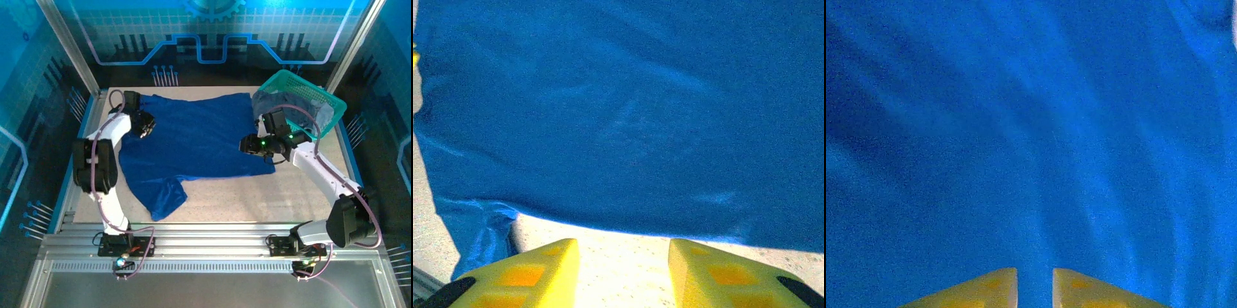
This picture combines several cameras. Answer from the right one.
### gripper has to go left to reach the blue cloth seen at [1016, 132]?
yes

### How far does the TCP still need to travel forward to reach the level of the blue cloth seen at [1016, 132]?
0.080m

